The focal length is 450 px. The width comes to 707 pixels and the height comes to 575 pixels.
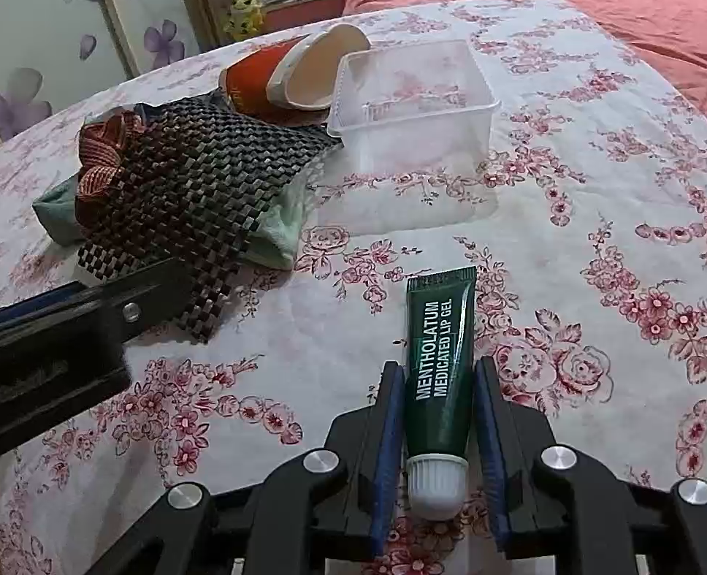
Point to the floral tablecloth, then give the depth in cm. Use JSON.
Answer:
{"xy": [661, 240], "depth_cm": 13.8}

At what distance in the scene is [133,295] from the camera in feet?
0.39

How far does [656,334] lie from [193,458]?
0.15 meters

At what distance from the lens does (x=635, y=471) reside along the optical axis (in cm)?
9.3

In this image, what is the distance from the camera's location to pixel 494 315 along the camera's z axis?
136 mm

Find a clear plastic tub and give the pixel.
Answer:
(413,101)

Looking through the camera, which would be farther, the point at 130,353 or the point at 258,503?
the point at 130,353

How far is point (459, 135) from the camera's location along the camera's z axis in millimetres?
192

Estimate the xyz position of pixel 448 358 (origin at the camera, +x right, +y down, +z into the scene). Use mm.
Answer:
(26, 20, 121)

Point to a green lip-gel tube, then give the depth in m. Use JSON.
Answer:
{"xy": [438, 343], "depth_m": 0.126}

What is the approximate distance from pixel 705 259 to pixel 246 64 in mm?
267

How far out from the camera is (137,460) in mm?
132

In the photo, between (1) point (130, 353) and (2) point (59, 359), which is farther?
(1) point (130, 353)

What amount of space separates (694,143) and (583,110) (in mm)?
64

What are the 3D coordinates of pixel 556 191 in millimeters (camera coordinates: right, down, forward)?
(82, -39, 168)

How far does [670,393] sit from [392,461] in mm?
83

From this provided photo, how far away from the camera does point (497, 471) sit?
0.247 feet

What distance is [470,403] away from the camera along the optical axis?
11.5 cm

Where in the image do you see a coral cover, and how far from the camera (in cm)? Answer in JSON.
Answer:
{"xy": [661, 6], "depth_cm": 99.5}

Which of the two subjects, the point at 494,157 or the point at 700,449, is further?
the point at 494,157

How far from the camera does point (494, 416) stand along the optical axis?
9.0 cm
